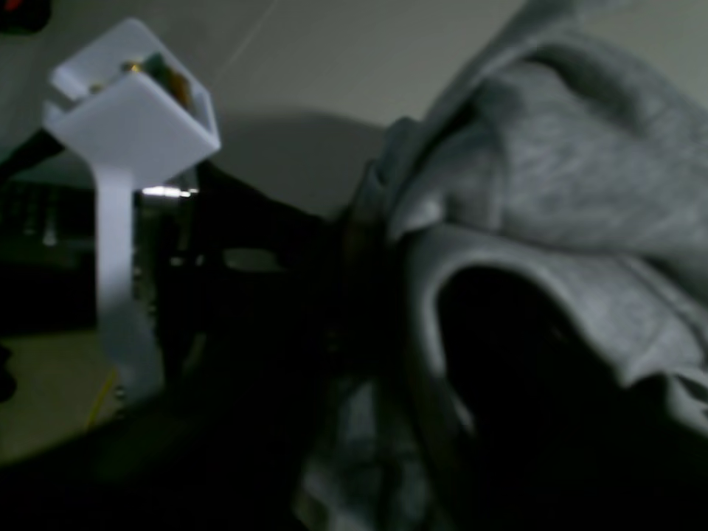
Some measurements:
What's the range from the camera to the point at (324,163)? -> Maybe 24.8 cm.
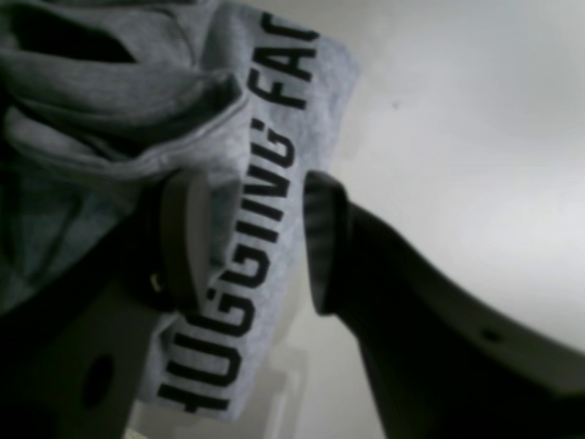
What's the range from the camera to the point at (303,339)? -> Maybe 21.3 cm.
